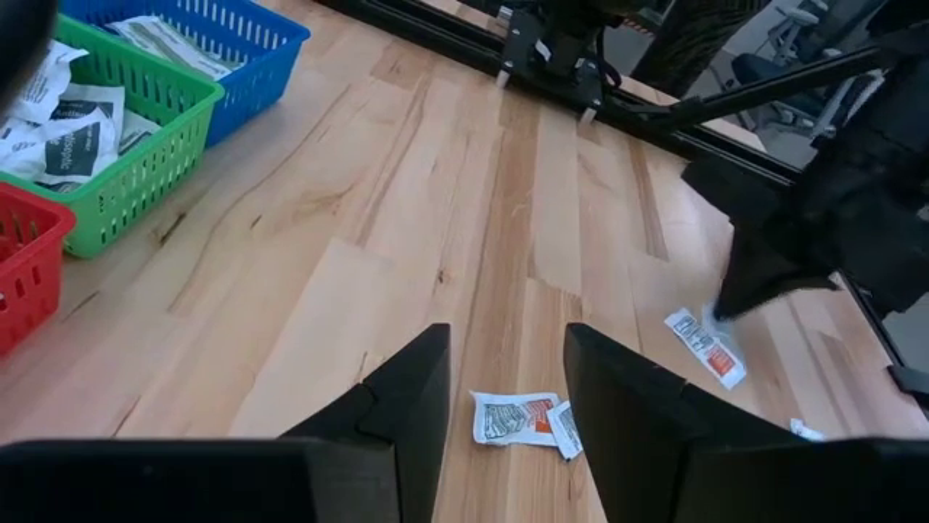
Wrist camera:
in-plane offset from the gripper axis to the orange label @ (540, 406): 3.1 cm right / 10.9 cm down
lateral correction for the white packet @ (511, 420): Right
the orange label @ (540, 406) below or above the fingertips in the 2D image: Below
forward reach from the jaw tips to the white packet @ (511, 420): 11.2 cm
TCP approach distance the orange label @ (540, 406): 12.6 cm
